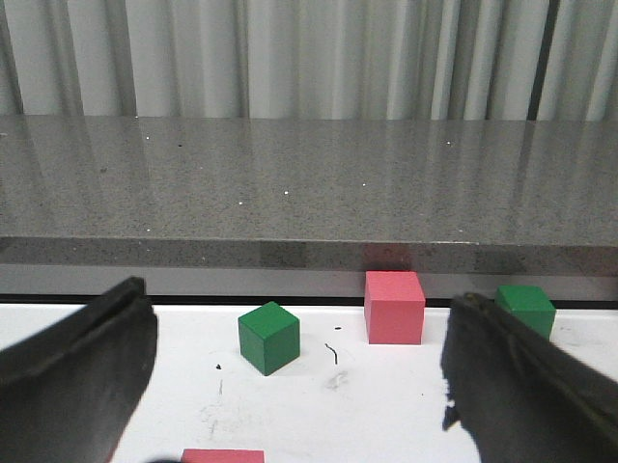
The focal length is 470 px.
Point (62, 352) or point (455, 434): which one is farther away from the camera? Answer: point (455, 434)
